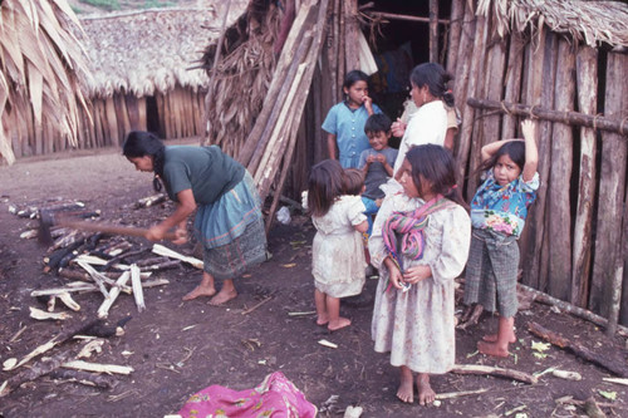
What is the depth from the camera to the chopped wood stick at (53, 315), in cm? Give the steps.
Edge pixels: (29, 310), (72, 317)
Actual size parallel to the image plane ≈ 38.2 cm
Size in pixels = √((72 - 29)² + (317 - 310)²) = 44 px
Focal length ≈ 540 px
Distance = focal length · actual size / size in pixels = 540 · 38.2 / 44 = 468.8 cm
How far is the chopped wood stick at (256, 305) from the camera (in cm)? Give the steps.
Edge pixels: (242, 314), (271, 296)
Actual size parallel to the image plane ≈ 30.9 cm
Size in pixels = √((271 - 242)² + (314 - 296)²) = 34 px
Distance = focal length · actual size / size in pixels = 540 · 30.9 / 34 = 490.8 cm
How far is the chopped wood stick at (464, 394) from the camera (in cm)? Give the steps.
Edge pixels: (435, 397), (488, 391)
Actual size parallel to the image plane ≈ 33.7 cm
Size in pixels = √((488 - 435)² + (397 - 391)²) = 53 px
Distance = focal length · actual size / size in pixels = 540 · 33.7 / 53 = 343.4 cm
